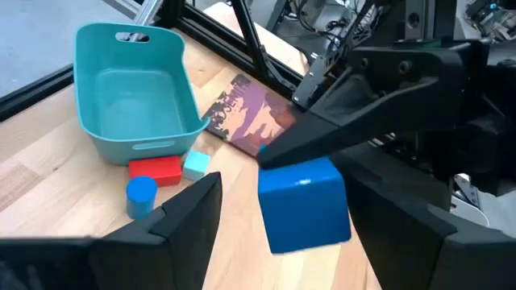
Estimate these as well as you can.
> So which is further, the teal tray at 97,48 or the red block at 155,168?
My answer is the teal tray.
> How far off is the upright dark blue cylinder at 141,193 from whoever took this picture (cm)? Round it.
It's roughly 28 centimetres from the lens.
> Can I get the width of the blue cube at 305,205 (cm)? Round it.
Around 3 centimetres across.
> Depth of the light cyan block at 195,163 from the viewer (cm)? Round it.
I'd say 35 centimetres.
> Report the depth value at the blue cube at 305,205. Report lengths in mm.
The blue cube at 305,205 sits about 91 millimetres away.
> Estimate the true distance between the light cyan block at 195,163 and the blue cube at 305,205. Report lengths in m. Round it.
0.27 metres or so.
